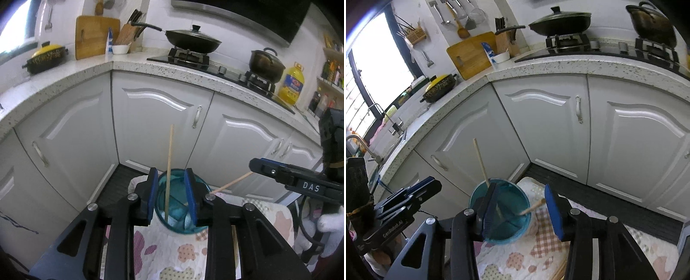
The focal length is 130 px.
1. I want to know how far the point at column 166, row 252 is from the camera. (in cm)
22.6
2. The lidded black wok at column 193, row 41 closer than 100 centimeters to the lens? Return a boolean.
true
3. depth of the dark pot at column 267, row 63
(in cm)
46.3
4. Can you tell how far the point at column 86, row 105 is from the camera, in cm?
42.8
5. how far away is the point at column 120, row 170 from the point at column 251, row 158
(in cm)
87.8
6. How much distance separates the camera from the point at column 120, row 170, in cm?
93.0
